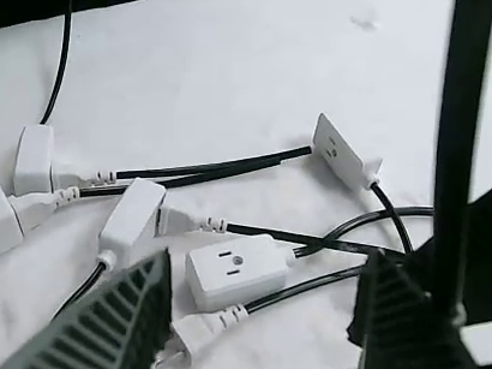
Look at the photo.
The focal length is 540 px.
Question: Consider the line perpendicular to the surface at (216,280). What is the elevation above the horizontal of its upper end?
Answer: 87°

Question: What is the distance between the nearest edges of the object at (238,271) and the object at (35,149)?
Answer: 3.7 in

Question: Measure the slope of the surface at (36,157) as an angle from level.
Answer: 6°

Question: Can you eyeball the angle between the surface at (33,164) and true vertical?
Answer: 85°

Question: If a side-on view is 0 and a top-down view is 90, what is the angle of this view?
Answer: 47°

